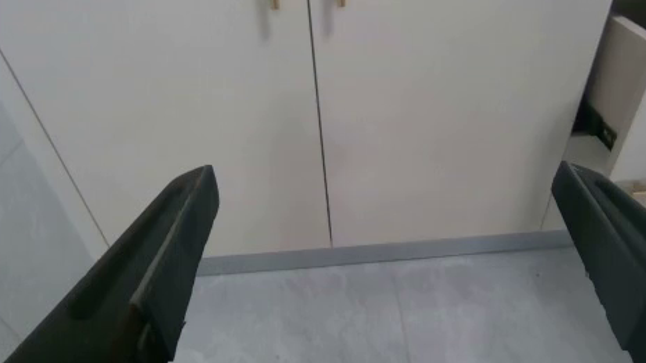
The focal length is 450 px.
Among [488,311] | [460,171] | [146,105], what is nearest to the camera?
[146,105]

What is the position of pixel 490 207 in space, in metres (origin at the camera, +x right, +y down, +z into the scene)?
(0.302, 0.046, 0.810)

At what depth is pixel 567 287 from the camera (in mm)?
880

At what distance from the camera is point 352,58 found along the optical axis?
24.74 inches

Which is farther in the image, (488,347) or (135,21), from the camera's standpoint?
(488,347)

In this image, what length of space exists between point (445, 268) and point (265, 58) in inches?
22.59

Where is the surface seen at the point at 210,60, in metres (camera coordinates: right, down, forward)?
(-0.148, -0.160, 0.626)

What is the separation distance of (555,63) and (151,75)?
0.558m

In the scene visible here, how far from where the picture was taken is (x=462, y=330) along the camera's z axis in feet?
2.747

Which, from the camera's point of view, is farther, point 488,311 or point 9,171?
point 488,311

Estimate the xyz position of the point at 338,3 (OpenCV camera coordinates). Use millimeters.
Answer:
(20, -215, 564)

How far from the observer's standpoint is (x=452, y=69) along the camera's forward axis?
0.641m

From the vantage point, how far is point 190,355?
33.36 inches

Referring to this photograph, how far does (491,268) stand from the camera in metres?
0.932

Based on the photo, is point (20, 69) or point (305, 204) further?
point (305, 204)

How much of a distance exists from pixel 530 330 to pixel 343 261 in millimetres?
388

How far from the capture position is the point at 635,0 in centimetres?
58.5

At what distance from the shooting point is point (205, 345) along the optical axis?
86.0 centimetres

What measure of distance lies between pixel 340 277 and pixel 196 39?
54.7cm

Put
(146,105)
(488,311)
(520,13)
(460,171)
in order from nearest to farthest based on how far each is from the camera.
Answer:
(520,13), (146,105), (460,171), (488,311)

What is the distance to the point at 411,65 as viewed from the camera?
0.635 metres

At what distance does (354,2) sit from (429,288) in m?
0.578

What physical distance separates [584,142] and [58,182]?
0.835m
